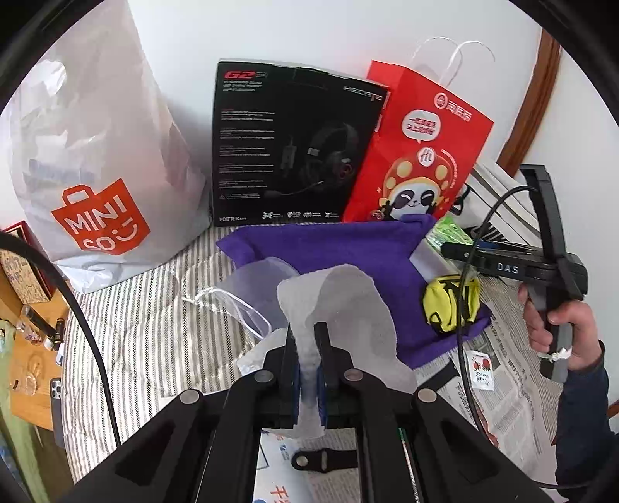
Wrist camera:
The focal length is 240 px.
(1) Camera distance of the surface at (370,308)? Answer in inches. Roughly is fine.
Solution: 6 inches.
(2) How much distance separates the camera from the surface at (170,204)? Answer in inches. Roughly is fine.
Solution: 9 inches.
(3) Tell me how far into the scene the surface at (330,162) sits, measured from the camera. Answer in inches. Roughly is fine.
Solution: 12 inches.
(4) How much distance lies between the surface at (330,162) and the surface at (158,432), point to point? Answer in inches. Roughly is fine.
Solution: 13 inches.
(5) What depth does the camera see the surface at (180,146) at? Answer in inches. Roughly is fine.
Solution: 8 inches.
